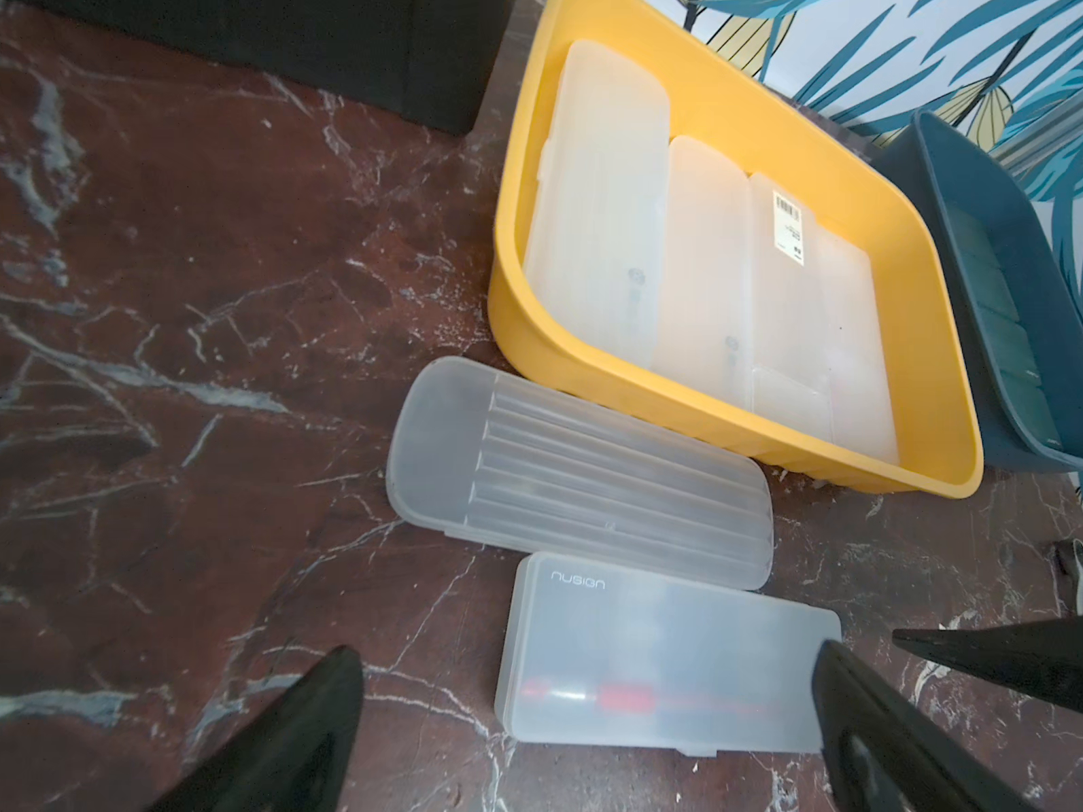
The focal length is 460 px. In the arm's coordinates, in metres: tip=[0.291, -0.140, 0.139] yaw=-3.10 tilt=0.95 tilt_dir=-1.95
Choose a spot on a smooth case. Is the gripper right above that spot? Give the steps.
Smooth case: pixel (661, 675)
Where the gripper would land: (442, 625)
Error right in the image ≈ 0.100 m
Error up in the image ≈ -0.023 m
Image right, in the arm's axes = (cos(yaw), sin(yaw)) = (cos(-3.10), sin(-3.10)) = (-0.999, -0.042)
Image up, in the arm's axes = (-sin(yaw), cos(yaw)) = (0.042, -0.999)
Move = error right * image right + error up * image up = 0.100 * (-0.999, -0.042) + (-0.023) * (0.042, -0.999) = (-0.101, 0.019) m
New position = tip + move = (0.291, -0.140) + (-0.101, 0.019) = (0.190, -0.121) m
Distance to move = sqrt((-0.101)^2 + 0.019^2) = 0.103 m
Lined up (within 0.02 m)? 0.103 >= 0.02, so no
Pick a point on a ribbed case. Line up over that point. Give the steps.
Ribbed case: pixel (577, 484)
Where the gripper would land: (442, 625)
Error right in the image ≈ 0.058 m
Error up in the image ≈ 0.060 m
Image right, in the arm's axes = (cos(yaw), sin(yaw)) = (cos(-3.10), sin(-3.10)) = (-0.999, -0.042)
Image up, in the arm's axes = (-sin(yaw), cos(yaw)) = (0.042, -0.999)
Move = error right * image right + error up * image up = 0.058 * (-0.999, -0.042) + 0.060 * (0.042, -0.999) = (-0.055, -0.062) m
New position = tip + move = (0.291, -0.140) + (-0.055, -0.062) = (0.236, -0.202) m
Distance to move = sqrt((-0.055)^2 + (-0.062)^2) = 0.083 m
Lined up before moving (within 0.02 m)? 0.083 >= 0.02, so no
